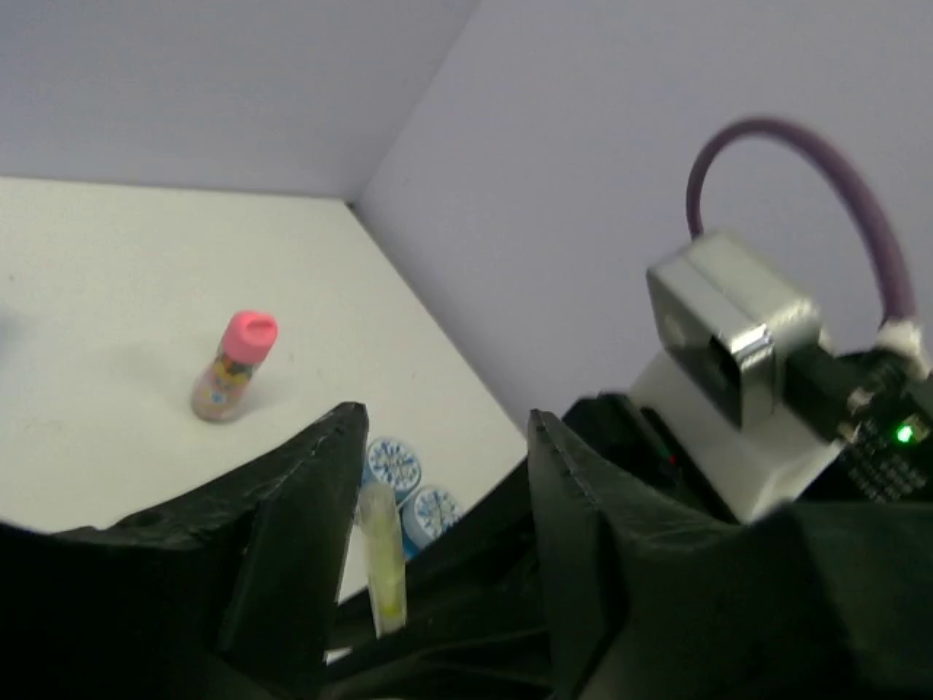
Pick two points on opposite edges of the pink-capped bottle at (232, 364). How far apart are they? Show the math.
Real span ≈ 3.5 cm
Edge pixels: (216, 356), (252, 375)
Span in pixels = √((252 - 216)² + (375 - 356)²) = 41 px
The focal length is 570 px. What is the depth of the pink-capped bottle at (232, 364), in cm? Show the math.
Depth = focal length × real span / span in pixels = 570 × 3.5 / 41 = 48.7 cm
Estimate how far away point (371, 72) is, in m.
0.807
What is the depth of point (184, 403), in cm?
55.6
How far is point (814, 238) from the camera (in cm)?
64.2
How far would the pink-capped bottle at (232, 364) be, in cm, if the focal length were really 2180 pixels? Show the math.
Depth = focal length × real span / span in pixels = 2180 × 3.5 / 41 = 186.1 cm
